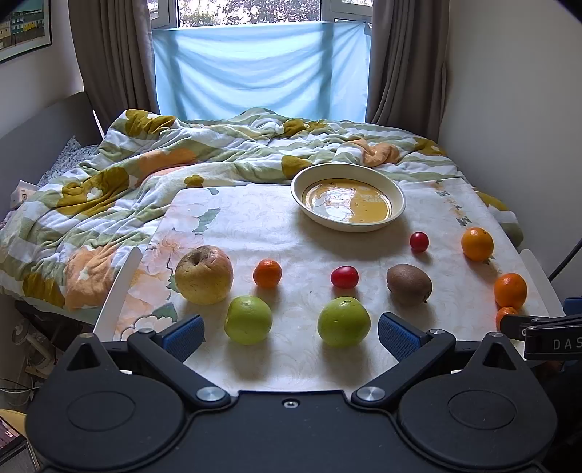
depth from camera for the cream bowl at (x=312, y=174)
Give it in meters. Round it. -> About 0.50 m.
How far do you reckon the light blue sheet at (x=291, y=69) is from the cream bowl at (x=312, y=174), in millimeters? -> About 1233 mm.
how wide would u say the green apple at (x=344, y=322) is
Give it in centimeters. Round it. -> About 5 cm.
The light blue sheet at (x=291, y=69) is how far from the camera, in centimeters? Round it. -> About 131 cm.
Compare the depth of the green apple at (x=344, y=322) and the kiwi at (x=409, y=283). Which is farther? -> The kiwi.
